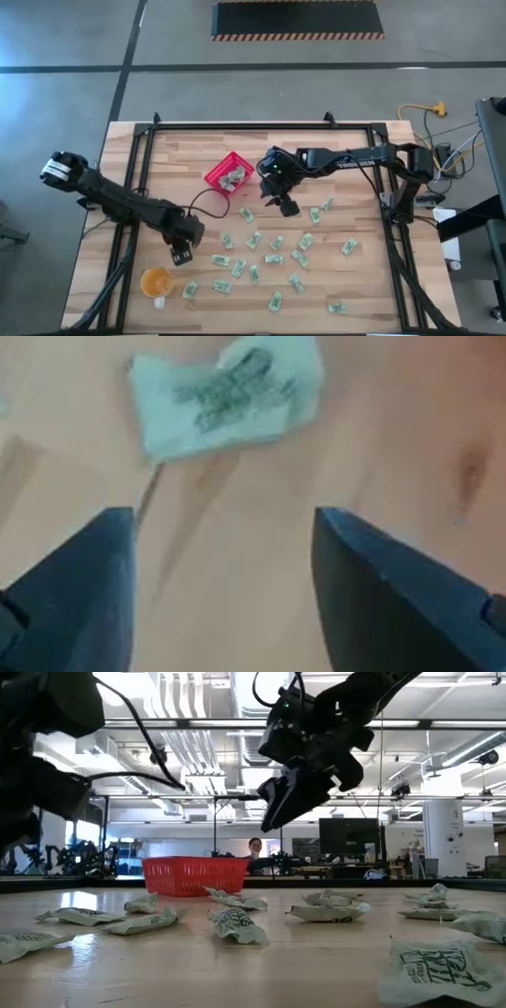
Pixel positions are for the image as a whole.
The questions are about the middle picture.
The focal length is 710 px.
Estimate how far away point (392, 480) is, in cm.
20.3
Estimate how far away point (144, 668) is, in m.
0.187
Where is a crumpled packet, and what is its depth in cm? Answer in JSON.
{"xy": [224, 397], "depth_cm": 20.5}
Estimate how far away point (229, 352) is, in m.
0.208
